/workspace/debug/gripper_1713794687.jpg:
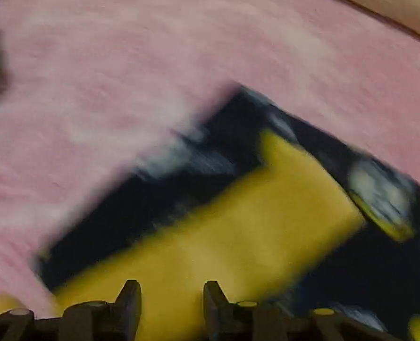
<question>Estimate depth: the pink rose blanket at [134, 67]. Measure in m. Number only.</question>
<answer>0.293</answer>
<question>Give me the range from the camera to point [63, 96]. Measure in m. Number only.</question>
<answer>0.277</answer>
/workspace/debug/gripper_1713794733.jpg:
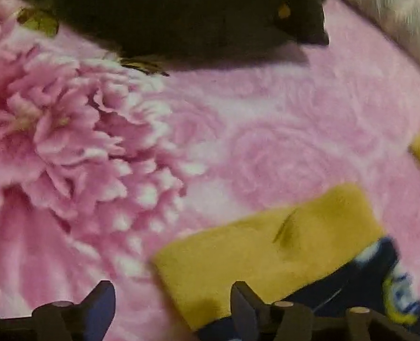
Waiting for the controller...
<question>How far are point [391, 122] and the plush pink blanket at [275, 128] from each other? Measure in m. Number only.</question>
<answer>0.208</answer>
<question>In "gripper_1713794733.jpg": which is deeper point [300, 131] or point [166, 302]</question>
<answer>point [300, 131]</answer>
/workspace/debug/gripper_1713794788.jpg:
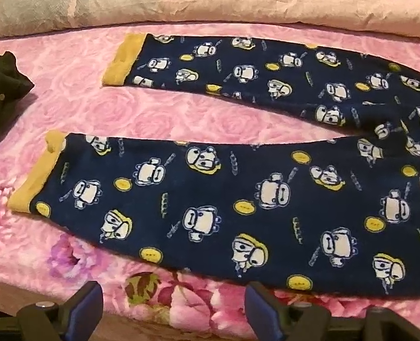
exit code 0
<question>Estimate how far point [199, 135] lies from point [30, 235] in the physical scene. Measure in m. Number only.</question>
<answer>0.334</answer>
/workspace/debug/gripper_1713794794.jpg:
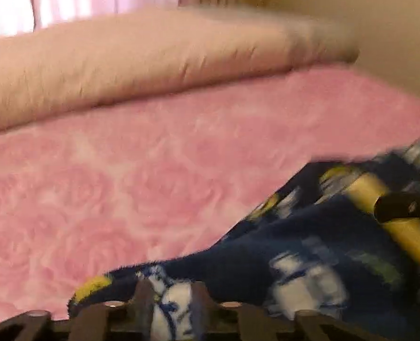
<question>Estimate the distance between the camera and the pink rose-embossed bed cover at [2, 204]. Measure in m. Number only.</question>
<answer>0.380</answer>
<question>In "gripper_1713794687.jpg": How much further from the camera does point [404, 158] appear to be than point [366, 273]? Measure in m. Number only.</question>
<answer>0.053</answer>
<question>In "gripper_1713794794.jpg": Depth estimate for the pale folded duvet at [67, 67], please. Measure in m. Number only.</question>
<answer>0.618</answer>
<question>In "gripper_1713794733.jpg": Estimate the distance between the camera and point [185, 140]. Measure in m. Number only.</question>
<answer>0.290</answer>
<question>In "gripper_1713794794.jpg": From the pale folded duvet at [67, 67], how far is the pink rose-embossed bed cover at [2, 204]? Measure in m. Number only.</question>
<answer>0.341</answer>
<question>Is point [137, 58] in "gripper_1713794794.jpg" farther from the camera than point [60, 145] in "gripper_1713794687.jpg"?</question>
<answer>Yes</answer>
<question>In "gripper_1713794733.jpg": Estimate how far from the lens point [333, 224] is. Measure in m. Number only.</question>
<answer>0.232</answer>
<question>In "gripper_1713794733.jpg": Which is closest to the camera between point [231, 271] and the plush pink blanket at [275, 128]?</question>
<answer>point [231, 271]</answer>
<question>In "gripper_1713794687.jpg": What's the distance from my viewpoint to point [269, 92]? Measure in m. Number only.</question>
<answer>0.281</answer>
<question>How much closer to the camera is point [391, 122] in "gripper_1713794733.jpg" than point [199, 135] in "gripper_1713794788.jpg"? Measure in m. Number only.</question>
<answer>0.177</answer>
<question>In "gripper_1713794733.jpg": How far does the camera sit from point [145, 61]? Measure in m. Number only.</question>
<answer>0.338</answer>
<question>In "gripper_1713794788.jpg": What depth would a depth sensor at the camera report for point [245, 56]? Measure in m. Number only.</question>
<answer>0.749</answer>
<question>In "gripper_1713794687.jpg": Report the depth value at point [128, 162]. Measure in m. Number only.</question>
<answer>0.243</answer>
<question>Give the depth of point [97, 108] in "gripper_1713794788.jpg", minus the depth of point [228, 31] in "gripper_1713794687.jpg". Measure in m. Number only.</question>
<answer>0.377</answer>
